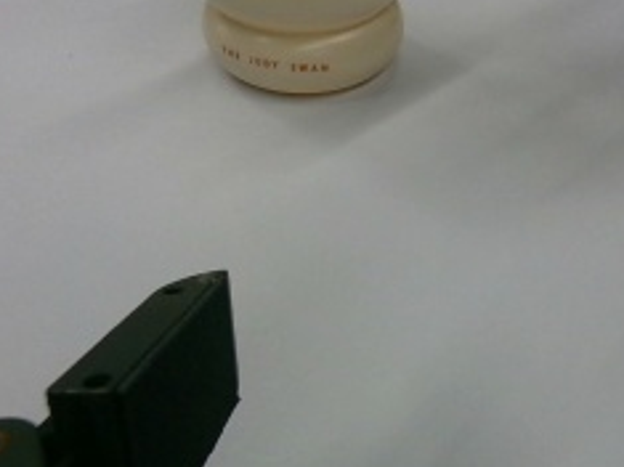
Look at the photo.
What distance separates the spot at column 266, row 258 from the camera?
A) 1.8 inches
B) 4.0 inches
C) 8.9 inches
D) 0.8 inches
C
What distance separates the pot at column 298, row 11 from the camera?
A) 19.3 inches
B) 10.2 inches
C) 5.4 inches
B
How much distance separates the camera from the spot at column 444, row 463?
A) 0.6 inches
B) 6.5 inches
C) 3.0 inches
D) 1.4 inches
B
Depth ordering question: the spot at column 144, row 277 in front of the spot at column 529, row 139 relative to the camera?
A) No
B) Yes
B
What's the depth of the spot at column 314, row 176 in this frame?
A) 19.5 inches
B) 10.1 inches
B
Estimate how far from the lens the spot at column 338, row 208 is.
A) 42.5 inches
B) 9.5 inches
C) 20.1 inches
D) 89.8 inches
B
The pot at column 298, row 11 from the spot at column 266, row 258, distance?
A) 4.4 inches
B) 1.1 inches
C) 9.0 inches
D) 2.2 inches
A
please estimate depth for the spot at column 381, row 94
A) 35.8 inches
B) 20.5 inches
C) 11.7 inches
C
